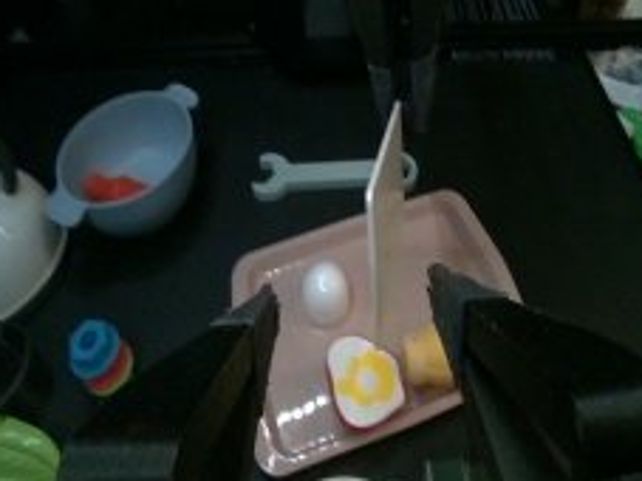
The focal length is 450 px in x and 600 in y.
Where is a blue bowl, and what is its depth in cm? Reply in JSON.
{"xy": [117, 145], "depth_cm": 44.2}
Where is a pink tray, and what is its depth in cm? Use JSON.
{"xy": [289, 406], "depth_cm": 33.2}
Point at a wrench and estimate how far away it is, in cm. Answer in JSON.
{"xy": [318, 174], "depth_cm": 45.2}
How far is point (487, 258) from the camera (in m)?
0.39
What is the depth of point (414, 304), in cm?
37.8
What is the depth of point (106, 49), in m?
0.56
